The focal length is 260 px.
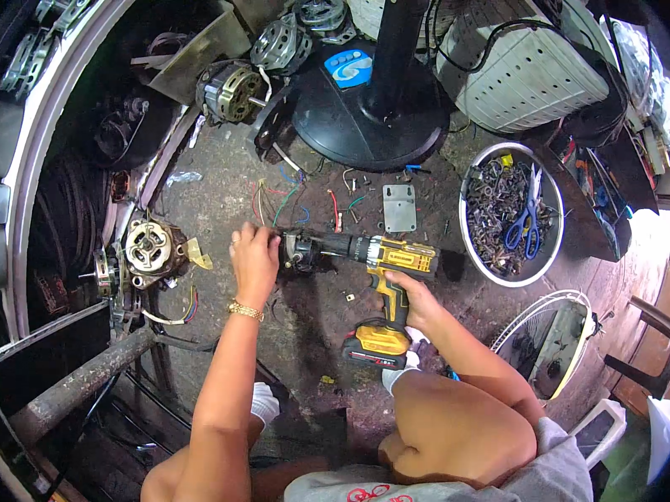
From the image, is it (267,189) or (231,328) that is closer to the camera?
(231,328)

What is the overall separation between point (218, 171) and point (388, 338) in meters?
0.499

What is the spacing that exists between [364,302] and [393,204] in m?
0.217

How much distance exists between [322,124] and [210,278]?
429 mm

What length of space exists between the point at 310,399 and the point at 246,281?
410 millimetres

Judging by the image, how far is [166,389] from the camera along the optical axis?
611 millimetres

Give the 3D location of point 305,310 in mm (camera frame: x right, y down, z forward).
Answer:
(-67, 134, 570)

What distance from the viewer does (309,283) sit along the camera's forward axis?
0.556m

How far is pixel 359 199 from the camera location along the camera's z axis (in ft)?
1.701

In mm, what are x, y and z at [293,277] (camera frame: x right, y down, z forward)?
(-91, 57, 556)

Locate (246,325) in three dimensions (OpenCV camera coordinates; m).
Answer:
(-0.131, 0.110, 0.359)

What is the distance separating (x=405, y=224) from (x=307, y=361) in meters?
0.394

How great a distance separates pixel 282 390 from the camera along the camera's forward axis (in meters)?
0.596

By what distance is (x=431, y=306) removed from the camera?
1.245 feet

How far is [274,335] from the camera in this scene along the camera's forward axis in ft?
1.915

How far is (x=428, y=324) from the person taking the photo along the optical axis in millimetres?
379

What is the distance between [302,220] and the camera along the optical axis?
51.9cm

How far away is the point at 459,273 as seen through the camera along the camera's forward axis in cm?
55.7

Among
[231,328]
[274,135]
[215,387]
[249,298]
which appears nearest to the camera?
[215,387]

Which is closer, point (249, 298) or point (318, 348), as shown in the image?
point (249, 298)

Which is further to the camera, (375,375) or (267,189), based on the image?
(375,375)

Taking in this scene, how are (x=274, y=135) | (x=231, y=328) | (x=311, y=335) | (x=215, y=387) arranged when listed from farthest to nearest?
1. (x=311, y=335)
2. (x=274, y=135)
3. (x=231, y=328)
4. (x=215, y=387)

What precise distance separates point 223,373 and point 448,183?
0.542m
